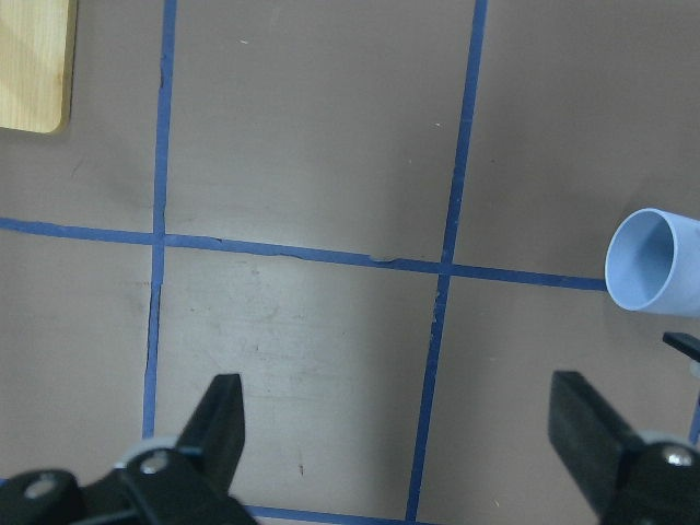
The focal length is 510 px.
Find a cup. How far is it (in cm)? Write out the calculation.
Location: (652, 261)
Edge pixels: (652, 208), (652, 312)
Size in the image = 312 - 208 = 104 px
Real size ~ 7.7 cm
Distance from the camera = focal length * real size / size in the image = 510 * 7.7 / 104 = 37.8 cm
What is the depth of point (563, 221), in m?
0.419
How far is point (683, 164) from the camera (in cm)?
41.2
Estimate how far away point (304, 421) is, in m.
0.447
